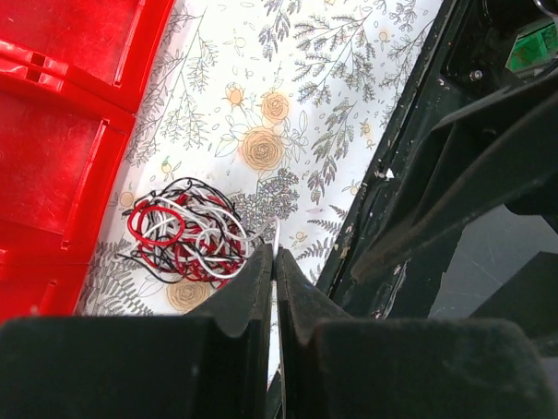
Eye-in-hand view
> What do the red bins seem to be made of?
Plastic
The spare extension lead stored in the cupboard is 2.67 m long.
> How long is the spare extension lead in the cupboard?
The spare extension lead is 2.67 m long.
> Compute the depth of the surface at (443, 304) in camera coordinates.
I'd say 41.3 cm.
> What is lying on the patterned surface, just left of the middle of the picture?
A tangled bundle of cords
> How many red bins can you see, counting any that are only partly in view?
You can see two red bins.
